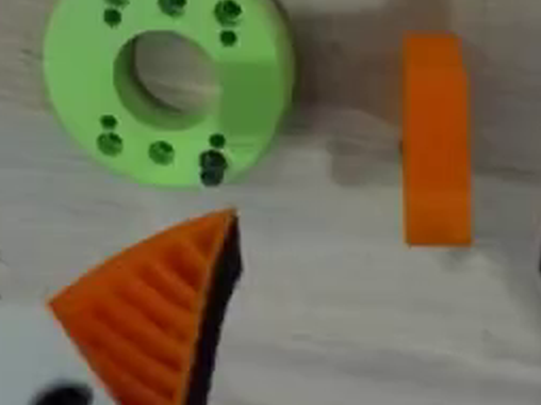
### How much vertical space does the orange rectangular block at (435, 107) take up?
roughly 8.6 centimeters

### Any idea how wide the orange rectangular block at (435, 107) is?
roughly 2.0 centimeters

